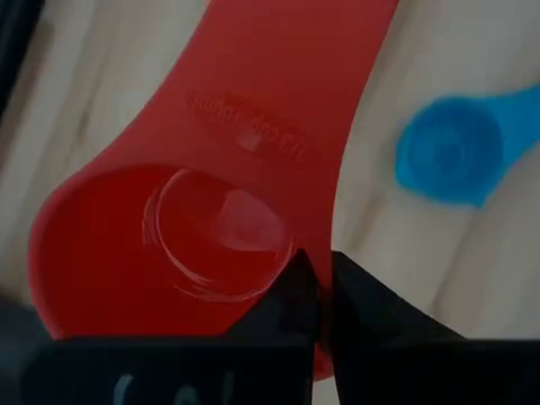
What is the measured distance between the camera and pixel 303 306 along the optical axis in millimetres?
70

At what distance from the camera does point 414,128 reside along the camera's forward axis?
25.2cm

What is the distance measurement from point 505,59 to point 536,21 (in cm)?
3.6

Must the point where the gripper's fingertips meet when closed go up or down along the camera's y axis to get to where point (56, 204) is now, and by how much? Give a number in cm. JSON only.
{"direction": "up", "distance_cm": 2.0}

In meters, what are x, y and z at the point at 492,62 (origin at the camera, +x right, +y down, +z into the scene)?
(0.174, -0.110, 0.275)

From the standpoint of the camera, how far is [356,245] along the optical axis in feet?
0.952

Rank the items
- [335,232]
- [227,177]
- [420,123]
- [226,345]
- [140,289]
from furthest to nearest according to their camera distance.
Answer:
[335,232]
[420,123]
[140,289]
[227,177]
[226,345]

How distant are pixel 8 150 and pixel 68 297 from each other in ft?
0.877

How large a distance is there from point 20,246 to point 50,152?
84mm

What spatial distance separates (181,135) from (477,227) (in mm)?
273

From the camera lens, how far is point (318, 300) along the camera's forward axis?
0.260 feet

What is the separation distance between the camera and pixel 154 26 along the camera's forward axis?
11.73 inches

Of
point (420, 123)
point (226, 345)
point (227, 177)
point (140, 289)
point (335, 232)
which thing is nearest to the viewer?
point (226, 345)

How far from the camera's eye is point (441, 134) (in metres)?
0.258

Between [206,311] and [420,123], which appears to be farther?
[420,123]

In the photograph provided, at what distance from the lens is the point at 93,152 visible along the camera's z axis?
30.7 centimetres

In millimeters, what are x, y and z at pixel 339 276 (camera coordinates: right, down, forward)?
(16, 17, 85)

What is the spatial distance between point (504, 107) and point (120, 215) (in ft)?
0.819

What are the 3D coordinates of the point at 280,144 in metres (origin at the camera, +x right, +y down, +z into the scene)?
(0.003, -0.014, 0.086)

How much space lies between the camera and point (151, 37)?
29.9cm

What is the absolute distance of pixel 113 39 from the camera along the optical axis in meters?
0.302

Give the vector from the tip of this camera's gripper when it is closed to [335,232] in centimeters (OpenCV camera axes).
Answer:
(3.7, 0.4, 18.3)

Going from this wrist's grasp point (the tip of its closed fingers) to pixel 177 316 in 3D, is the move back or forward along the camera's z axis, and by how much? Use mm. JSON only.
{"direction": "forward", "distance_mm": 20}

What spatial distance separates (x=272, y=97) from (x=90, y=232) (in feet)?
0.233

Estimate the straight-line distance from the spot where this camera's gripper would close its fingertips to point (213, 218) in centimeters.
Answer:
4.7

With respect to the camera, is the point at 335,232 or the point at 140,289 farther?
the point at 335,232
